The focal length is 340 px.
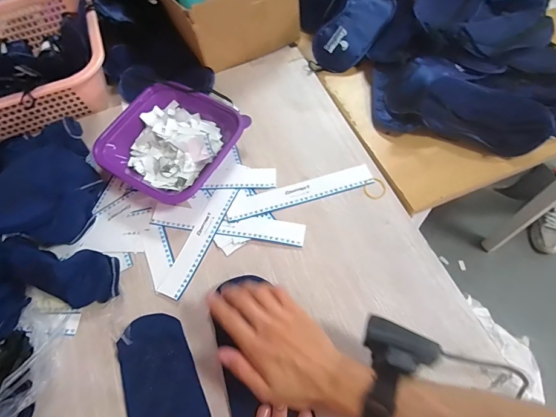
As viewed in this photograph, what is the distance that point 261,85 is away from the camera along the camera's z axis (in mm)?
609

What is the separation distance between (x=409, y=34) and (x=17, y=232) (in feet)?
2.233

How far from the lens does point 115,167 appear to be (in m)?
0.524

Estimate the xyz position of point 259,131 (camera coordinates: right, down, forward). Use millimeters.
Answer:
(-31, -125, 560)

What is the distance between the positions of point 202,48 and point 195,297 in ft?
1.352

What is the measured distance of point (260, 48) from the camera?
0.643 meters

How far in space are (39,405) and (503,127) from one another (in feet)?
2.309

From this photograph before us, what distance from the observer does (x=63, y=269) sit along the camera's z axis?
0.430 metres

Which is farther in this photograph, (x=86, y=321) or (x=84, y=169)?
(x=84, y=169)

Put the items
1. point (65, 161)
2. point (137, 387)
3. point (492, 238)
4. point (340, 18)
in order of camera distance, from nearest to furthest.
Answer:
point (137, 387) → point (65, 161) → point (340, 18) → point (492, 238)

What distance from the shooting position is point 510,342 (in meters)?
0.807

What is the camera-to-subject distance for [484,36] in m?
0.588

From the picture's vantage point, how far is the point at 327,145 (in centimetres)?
54.2

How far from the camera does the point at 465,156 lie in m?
0.522

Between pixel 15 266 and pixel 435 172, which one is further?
pixel 435 172

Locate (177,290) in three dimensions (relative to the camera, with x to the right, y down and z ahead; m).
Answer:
(-0.130, 0.107, 0.440)

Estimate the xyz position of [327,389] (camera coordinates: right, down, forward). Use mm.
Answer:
(47, 172, 326)

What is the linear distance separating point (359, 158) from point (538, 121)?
250mm

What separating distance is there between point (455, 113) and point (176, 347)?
50.4 cm

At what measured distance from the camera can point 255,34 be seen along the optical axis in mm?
612

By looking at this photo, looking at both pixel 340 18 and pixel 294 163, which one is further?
pixel 340 18

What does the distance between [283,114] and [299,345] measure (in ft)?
1.234

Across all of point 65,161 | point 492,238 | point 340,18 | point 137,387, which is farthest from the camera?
point 492,238
